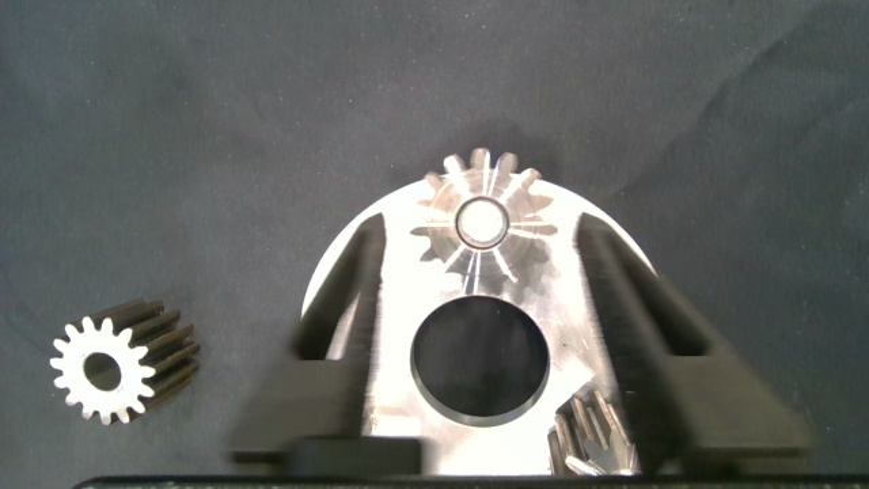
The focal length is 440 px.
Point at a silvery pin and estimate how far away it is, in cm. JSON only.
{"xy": [478, 220], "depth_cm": 11.8}
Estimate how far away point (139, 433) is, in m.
0.191
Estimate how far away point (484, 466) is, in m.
0.163
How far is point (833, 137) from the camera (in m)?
0.142
